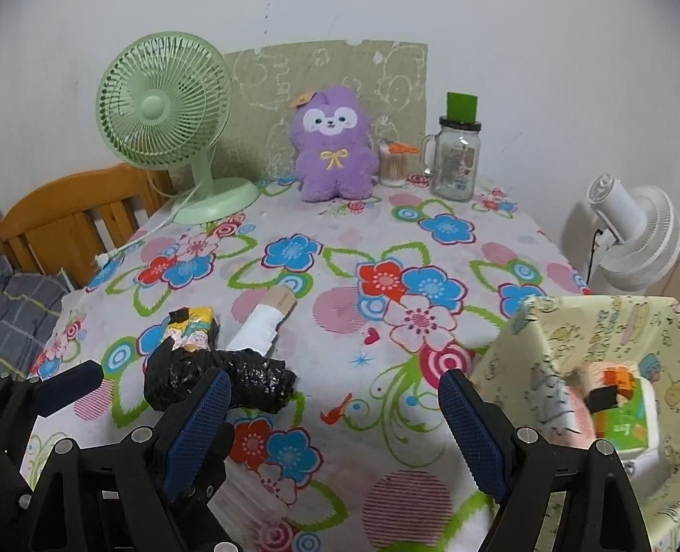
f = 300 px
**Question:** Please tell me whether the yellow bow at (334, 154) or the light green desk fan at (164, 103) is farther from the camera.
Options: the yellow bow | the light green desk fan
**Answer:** the yellow bow

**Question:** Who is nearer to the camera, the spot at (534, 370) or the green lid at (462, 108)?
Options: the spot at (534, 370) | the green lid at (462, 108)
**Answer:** the spot at (534, 370)

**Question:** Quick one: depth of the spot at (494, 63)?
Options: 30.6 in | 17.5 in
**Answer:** 17.5 in

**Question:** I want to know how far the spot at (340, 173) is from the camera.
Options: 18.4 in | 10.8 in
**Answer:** 18.4 in

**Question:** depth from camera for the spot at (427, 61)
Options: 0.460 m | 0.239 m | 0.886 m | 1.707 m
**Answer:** 0.460 m

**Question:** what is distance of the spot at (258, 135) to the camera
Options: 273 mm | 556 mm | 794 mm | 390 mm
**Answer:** 556 mm

